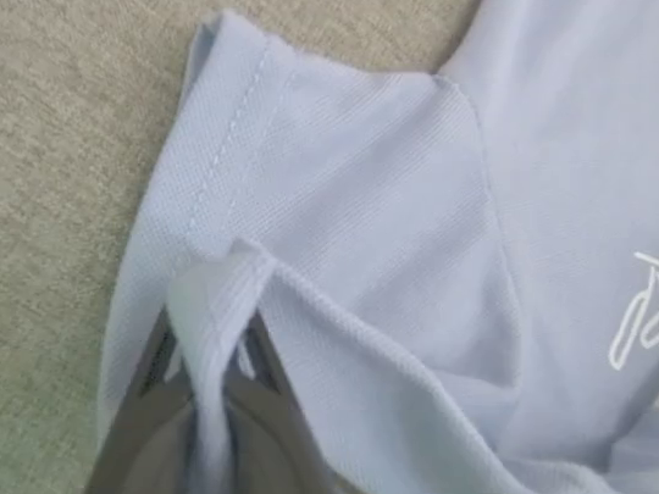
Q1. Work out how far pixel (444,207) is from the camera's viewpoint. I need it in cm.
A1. 16.0 centimeters

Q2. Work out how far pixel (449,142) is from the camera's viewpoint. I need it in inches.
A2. 6.4 inches

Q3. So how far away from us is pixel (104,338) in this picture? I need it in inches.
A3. 4.5 inches

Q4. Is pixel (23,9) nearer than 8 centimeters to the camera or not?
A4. nope

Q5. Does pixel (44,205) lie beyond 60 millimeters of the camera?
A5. yep

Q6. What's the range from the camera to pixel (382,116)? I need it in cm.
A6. 15.3 centimeters

